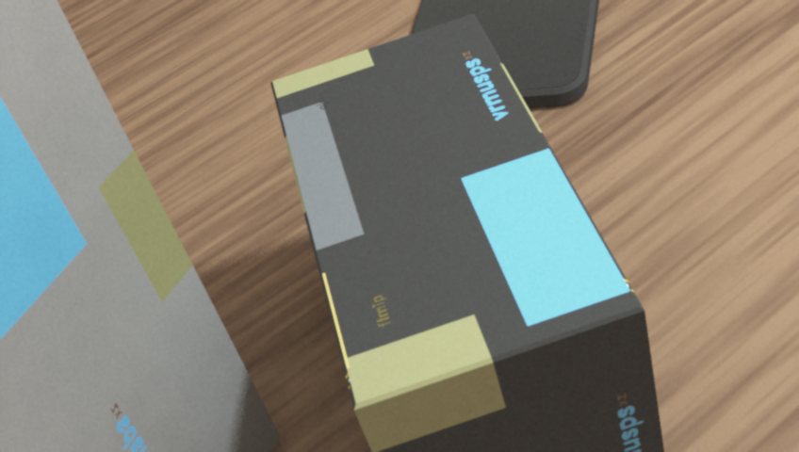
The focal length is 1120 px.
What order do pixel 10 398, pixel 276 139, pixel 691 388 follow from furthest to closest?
pixel 276 139, pixel 691 388, pixel 10 398

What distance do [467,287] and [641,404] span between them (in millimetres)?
46

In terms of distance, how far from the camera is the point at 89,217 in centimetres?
23.8

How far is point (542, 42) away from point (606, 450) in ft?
0.65

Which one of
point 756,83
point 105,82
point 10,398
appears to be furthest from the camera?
point 105,82

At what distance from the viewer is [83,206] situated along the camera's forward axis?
9.27 inches

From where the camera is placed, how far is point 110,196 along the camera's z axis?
24.2 cm

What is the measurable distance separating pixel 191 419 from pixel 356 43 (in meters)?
0.22

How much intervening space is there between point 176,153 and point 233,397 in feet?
0.54

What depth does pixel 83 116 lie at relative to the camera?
9.11 inches

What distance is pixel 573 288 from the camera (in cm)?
23.5

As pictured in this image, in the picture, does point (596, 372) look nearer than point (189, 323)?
Yes

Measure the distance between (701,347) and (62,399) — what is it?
16.7 cm

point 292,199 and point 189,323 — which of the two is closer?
point 189,323

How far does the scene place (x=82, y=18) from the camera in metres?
0.53

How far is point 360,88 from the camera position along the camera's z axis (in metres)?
0.31

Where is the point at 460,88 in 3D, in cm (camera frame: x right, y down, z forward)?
(1.6, -3.7, 29.8)

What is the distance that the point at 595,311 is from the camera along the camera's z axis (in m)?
0.23

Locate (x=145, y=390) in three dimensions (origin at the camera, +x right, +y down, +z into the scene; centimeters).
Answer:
(-6.0, 3.9, 26.2)

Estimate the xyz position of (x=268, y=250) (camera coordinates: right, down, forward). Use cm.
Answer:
(-4.4, 0.8, 37.7)

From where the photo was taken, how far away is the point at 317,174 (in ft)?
0.94

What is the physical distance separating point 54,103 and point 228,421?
0.344 ft
